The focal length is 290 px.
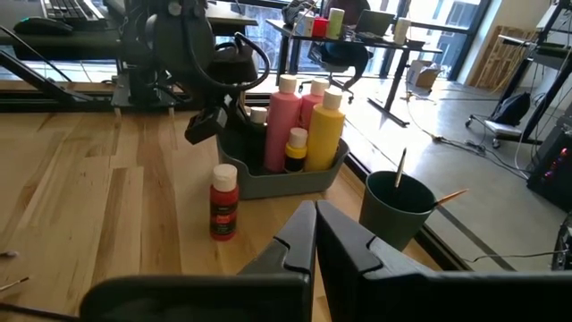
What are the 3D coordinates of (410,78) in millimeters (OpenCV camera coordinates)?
(1667, -1159, 4045)

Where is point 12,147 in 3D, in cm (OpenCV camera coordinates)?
(-45.4, -2.2, 46.5)

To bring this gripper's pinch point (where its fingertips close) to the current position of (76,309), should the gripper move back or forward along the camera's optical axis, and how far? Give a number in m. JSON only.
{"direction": "forward", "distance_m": 0.164}

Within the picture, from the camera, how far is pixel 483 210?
1968 millimetres

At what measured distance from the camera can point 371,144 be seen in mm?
2584

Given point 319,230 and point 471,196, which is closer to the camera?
point 319,230

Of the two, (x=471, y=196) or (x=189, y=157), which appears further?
(x=471, y=196)

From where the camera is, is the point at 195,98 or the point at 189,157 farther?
the point at 189,157

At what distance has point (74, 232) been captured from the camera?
34.6cm

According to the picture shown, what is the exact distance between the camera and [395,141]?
2703 mm

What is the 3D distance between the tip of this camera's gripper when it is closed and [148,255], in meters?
0.30

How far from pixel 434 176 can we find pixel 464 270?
2109mm

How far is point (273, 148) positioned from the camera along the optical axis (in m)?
0.47

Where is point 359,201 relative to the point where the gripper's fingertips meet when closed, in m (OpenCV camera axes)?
(0.103, 0.050, 0.375)

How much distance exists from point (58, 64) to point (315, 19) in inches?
72.78

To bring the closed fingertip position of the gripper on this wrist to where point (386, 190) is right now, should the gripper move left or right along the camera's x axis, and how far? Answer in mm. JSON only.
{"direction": "right", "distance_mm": 111}

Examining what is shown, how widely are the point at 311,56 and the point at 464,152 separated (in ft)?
5.78

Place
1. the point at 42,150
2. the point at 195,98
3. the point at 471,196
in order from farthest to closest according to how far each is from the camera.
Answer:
1. the point at 471,196
2. the point at 42,150
3. the point at 195,98

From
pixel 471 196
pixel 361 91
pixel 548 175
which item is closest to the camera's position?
pixel 471 196

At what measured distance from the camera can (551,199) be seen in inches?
87.16

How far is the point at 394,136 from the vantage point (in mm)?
2797

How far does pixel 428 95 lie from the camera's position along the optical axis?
413.7 centimetres

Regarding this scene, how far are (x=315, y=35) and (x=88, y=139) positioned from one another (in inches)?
82.39

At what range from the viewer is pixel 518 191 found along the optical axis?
2.25 m

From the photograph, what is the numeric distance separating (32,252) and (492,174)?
2904 millimetres

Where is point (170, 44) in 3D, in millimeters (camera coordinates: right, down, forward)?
(-126, -121, 298)

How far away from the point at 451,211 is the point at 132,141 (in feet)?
6.42
